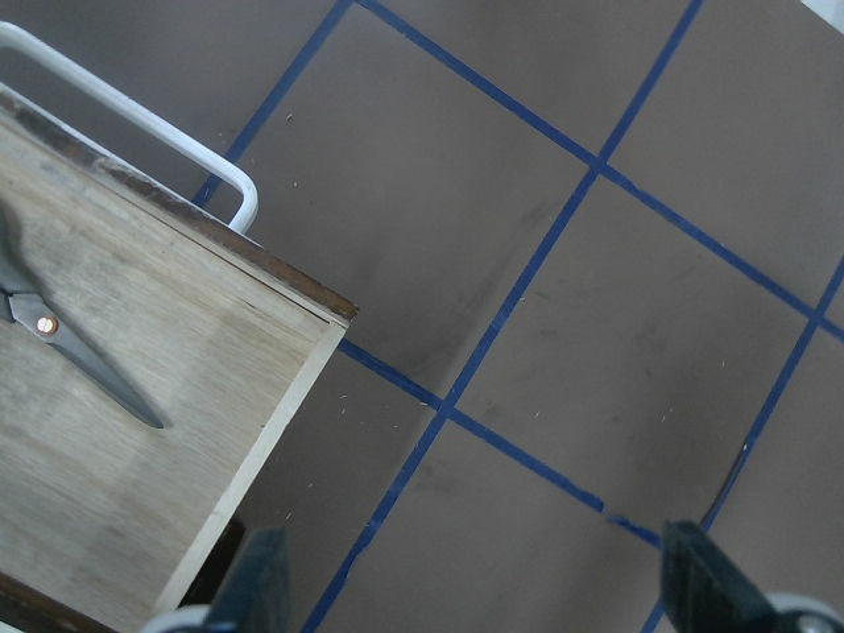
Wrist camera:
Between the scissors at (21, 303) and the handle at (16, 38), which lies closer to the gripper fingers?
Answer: The scissors.
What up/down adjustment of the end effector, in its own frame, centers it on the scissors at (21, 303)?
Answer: 1.9 inches up.
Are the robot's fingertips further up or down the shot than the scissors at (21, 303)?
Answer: Down.
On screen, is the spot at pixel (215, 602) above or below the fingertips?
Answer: Below.
